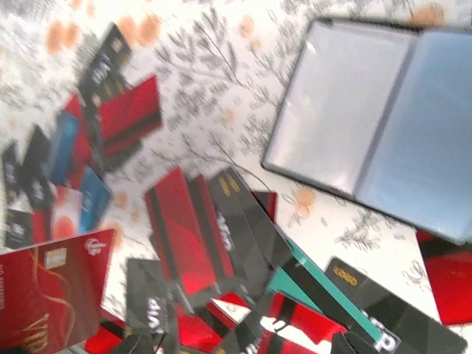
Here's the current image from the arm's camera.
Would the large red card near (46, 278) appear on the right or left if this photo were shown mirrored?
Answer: right
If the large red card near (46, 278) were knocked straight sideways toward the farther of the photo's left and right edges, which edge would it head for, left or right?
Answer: right
